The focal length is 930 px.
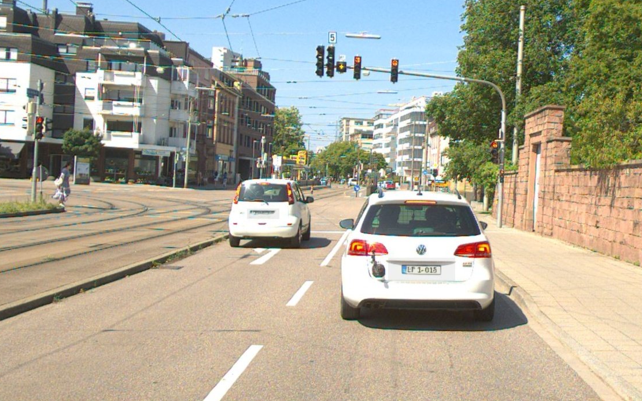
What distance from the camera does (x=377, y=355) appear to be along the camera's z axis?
849cm

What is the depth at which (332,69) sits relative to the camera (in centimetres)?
3498

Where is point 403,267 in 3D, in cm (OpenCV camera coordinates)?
(87, 67, 968)

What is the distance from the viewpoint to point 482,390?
7.08 m

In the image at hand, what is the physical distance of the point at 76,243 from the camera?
2072 centimetres

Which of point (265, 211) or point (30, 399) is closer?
point (30, 399)

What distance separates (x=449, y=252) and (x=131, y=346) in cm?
324

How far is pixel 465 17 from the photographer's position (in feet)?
168

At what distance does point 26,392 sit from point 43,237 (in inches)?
604

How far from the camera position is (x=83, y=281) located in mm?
13854

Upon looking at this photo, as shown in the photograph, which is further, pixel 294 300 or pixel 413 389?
pixel 294 300

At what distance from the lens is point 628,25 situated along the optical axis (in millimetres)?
34666

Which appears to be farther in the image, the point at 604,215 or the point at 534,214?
the point at 534,214

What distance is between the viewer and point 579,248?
22149 mm

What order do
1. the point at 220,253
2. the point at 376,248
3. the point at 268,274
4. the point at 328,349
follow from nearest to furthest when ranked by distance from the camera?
the point at 328,349
the point at 376,248
the point at 268,274
the point at 220,253

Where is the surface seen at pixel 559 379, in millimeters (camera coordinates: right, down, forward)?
(1939, 1391, 7476)

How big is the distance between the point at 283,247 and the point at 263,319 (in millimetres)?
11504

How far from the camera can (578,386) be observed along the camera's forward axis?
283 inches

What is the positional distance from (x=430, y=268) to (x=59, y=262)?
28.9 ft

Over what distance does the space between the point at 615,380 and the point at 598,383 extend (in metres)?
0.14

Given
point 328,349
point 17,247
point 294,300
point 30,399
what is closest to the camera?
point 30,399

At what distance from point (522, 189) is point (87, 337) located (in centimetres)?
2560

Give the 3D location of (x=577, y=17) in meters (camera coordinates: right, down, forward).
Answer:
(11.90, -8.13, 42.41)
